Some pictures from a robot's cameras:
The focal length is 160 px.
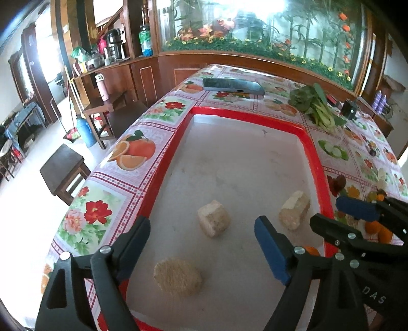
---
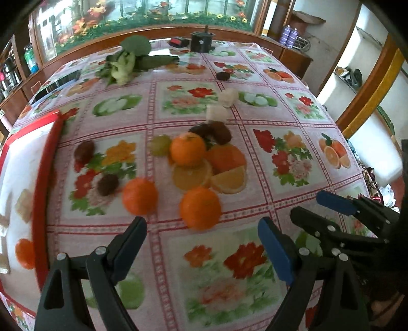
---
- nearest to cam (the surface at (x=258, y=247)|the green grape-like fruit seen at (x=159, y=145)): surface at (x=258, y=247)
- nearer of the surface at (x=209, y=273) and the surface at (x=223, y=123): surface at (x=209, y=273)
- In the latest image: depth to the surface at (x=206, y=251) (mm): 129
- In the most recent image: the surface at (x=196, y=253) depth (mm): 127
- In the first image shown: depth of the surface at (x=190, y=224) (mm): 156
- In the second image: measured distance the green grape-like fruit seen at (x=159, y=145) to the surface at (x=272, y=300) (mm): 198
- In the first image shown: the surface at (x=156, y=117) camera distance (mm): 269
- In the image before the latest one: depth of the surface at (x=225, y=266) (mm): 129
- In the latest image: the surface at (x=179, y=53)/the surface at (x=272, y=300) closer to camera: surface at (x=272, y=300)
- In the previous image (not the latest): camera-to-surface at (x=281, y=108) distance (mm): 316
